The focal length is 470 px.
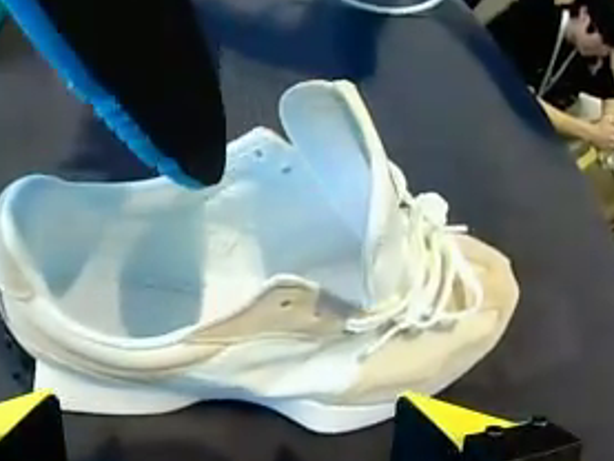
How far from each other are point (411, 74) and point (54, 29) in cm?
46.9

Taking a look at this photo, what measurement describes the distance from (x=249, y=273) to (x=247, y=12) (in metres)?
0.373

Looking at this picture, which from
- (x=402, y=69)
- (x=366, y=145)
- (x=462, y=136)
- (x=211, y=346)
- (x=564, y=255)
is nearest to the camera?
(x=366, y=145)

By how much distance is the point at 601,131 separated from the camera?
1235 mm

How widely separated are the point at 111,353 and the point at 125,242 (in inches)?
2.48

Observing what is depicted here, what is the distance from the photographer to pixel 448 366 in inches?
9.25

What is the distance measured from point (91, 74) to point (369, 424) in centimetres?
22.7

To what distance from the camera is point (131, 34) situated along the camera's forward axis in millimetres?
87

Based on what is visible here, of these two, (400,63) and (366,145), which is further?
(400,63)

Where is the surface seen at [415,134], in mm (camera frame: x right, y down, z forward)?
(102, -87, 419)

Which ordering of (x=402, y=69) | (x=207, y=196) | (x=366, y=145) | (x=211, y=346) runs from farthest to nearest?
(x=402, y=69) > (x=207, y=196) > (x=211, y=346) > (x=366, y=145)

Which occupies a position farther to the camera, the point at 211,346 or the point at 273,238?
the point at 273,238

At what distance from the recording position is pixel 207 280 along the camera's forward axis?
0.230 meters

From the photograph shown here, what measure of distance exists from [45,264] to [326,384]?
13.4cm

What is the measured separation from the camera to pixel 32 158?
0.299m

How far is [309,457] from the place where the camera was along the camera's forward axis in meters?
0.233

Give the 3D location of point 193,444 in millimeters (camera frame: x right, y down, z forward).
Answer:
(-55, 112, 221)

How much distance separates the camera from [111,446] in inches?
8.18

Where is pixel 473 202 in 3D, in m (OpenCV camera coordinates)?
(0.144, -0.023, 0.385)

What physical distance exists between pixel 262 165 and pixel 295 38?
324 mm

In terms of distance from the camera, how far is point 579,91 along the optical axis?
138.0cm

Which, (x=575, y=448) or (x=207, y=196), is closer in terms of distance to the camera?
(x=575, y=448)

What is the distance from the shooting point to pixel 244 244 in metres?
0.223
